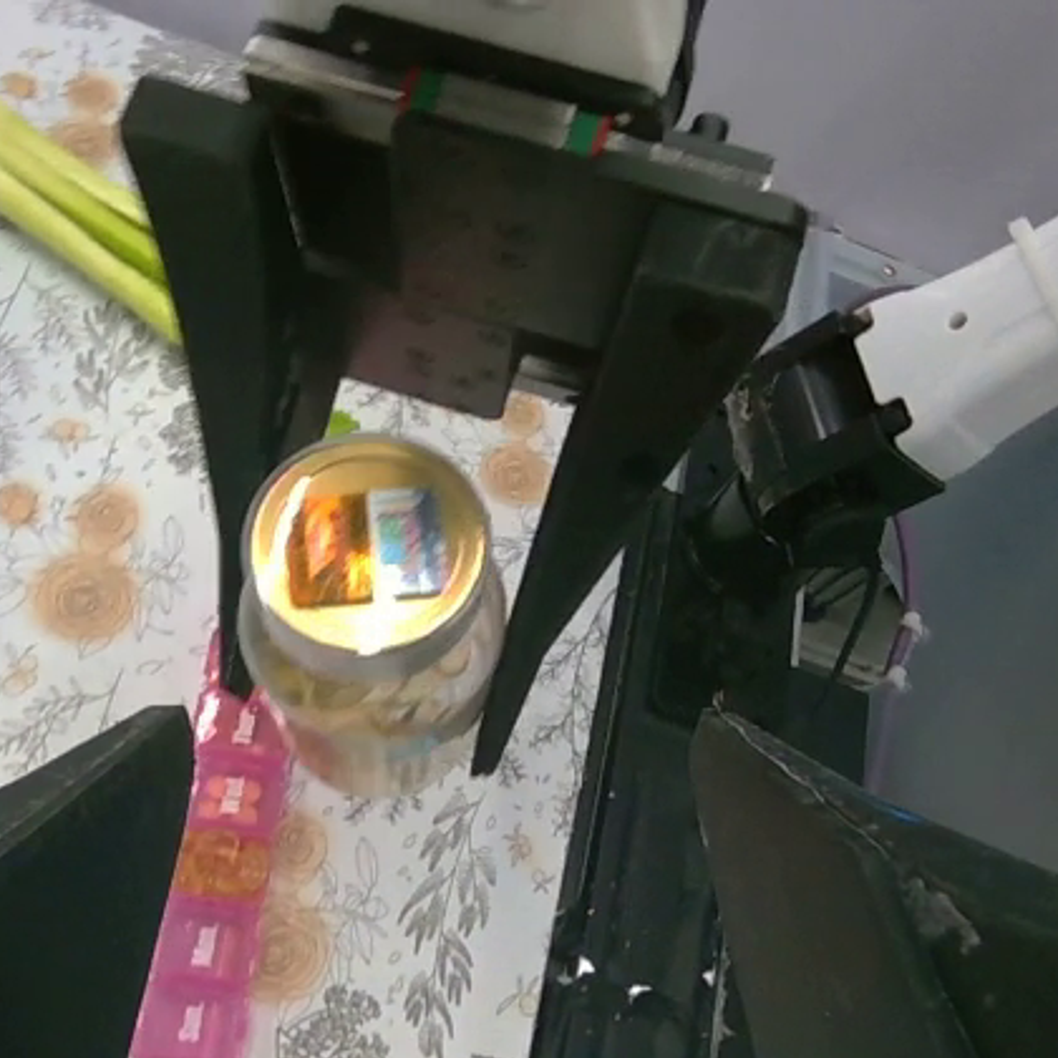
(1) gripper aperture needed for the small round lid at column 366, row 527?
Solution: 3.8 centimeters
